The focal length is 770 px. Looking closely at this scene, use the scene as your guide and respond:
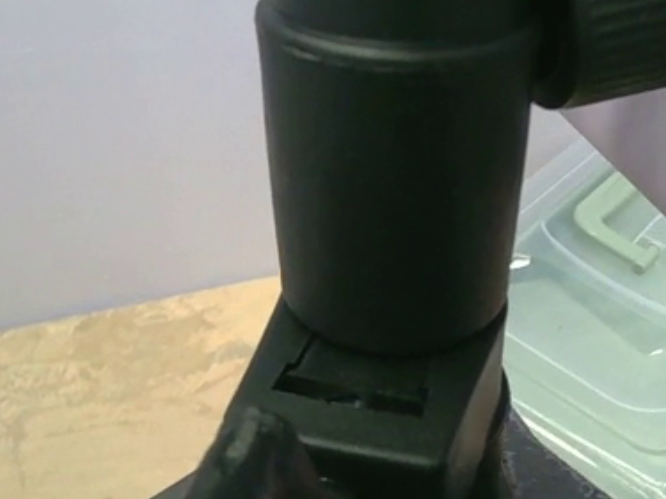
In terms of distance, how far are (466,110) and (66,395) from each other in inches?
23.57

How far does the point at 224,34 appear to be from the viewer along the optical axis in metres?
0.561

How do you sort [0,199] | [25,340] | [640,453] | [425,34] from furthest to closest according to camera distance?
[25,340]
[0,199]
[640,453]
[425,34]

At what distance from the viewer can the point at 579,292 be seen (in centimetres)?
41.0

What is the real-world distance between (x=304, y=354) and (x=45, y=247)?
581mm

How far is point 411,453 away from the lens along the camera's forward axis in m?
0.085

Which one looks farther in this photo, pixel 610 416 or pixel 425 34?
pixel 610 416

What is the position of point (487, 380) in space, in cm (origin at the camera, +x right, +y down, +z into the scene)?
(2.0, 1.7, 9.6)

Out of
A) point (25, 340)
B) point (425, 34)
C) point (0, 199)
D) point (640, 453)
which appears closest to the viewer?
point (425, 34)

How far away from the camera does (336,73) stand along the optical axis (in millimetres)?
75

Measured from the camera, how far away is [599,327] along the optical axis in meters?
0.390

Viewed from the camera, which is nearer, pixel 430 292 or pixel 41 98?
pixel 430 292

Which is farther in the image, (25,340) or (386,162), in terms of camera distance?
(25,340)

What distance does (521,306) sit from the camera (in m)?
0.405

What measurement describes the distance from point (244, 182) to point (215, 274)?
0.325 ft

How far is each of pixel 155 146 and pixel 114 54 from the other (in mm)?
78

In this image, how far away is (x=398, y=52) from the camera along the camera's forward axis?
75mm

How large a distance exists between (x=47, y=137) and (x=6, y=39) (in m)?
0.075

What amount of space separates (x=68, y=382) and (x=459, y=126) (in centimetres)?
60.3

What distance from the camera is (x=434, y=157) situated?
0.080m

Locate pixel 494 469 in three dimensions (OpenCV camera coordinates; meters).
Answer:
(0.020, 0.028, 0.094)

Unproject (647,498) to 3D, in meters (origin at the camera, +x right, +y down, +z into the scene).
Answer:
(0.138, 0.110, 0.319)

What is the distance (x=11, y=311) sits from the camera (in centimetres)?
66.6
